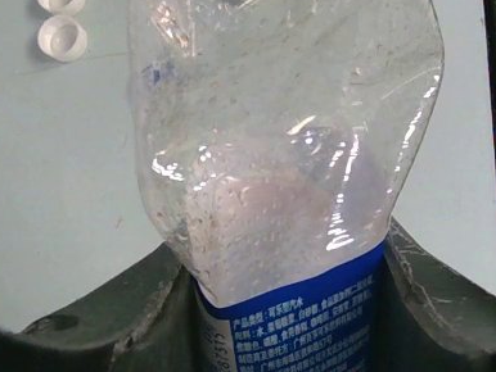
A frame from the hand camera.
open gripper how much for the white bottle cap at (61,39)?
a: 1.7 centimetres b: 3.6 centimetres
b
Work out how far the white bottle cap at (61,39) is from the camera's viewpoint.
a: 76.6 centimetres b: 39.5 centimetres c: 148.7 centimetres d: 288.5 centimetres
b
